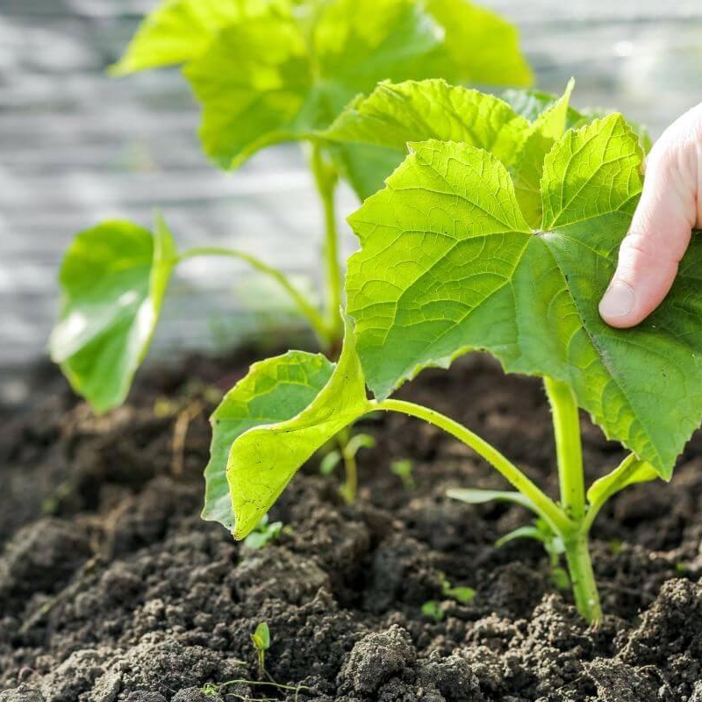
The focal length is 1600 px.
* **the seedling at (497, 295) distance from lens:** 0.525 m.
